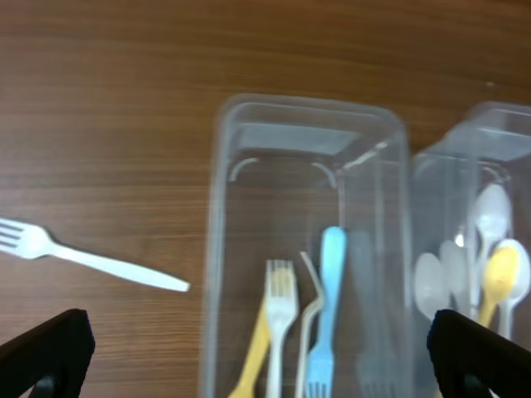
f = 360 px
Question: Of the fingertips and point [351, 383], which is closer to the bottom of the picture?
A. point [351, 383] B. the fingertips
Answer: A

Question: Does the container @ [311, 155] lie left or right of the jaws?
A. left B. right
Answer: B

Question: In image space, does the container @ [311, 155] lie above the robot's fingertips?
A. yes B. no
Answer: A

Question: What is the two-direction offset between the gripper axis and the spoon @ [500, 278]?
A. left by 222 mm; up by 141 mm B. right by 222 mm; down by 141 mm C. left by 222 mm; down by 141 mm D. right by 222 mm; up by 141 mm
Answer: B

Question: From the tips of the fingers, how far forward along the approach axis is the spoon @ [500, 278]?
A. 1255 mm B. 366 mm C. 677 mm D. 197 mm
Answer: D

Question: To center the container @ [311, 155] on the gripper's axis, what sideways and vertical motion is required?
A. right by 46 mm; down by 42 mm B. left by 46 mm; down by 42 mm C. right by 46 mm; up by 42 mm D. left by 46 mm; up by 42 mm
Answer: A

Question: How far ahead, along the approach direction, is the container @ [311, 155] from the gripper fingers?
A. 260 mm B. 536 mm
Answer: A

